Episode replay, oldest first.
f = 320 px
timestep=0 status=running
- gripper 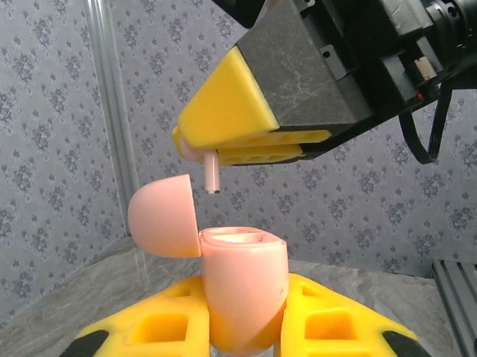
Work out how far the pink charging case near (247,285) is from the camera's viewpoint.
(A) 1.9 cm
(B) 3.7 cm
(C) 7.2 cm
(C) 7.2 cm
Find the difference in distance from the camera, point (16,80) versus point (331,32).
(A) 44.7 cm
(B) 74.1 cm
(A) 44.7 cm
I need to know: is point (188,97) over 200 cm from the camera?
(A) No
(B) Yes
(A) No
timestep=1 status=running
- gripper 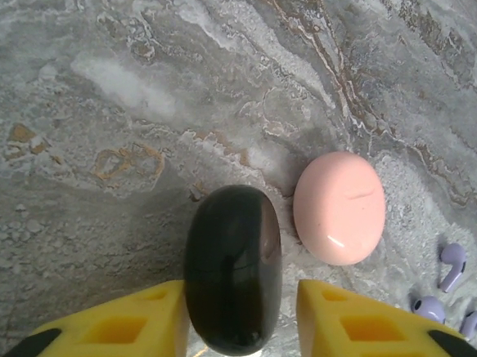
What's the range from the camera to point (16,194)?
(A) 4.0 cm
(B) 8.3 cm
(B) 8.3 cm
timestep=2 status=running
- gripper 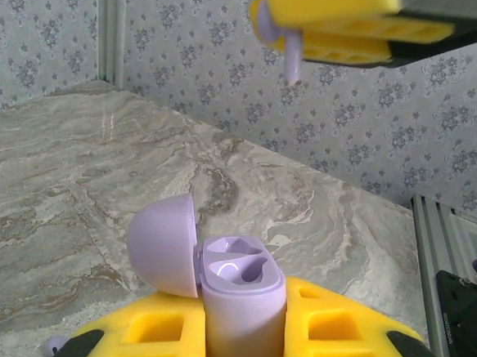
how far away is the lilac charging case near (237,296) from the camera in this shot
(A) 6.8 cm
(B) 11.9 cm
(A) 6.8 cm
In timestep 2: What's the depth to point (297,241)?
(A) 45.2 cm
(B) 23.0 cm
(A) 45.2 cm
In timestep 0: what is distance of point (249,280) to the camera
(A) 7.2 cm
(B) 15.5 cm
(A) 7.2 cm
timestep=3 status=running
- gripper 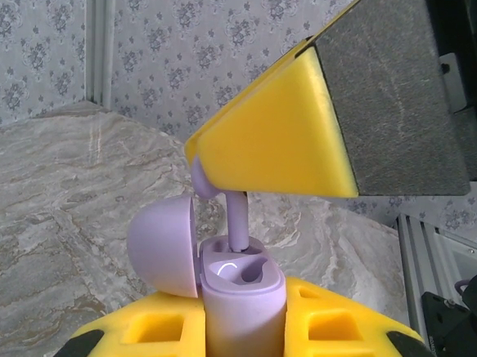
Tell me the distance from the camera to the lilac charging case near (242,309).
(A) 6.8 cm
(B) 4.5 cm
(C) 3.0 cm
(A) 6.8 cm
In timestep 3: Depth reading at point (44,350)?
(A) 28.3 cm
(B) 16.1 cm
(A) 28.3 cm
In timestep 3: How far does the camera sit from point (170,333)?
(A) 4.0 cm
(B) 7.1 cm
(B) 7.1 cm
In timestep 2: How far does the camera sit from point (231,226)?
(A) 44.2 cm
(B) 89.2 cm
(A) 44.2 cm
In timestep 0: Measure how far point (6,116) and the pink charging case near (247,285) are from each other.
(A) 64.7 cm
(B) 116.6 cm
(A) 64.7 cm
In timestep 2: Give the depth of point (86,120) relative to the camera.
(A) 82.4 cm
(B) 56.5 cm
(B) 56.5 cm
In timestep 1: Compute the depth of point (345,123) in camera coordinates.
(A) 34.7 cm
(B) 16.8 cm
(B) 16.8 cm
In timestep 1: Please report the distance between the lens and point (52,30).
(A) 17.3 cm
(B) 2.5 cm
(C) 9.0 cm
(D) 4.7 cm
(C) 9.0 cm
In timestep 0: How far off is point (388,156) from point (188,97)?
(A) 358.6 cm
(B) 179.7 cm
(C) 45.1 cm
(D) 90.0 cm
(C) 45.1 cm
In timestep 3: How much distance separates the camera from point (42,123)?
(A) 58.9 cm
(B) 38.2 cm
(A) 58.9 cm
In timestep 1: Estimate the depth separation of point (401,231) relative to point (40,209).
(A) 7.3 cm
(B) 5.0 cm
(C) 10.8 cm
(C) 10.8 cm
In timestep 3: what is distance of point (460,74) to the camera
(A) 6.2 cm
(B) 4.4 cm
(A) 6.2 cm
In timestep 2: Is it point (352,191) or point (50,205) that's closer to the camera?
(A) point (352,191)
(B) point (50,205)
(B) point (50,205)
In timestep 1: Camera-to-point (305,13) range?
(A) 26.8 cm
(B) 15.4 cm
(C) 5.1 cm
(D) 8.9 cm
(B) 15.4 cm
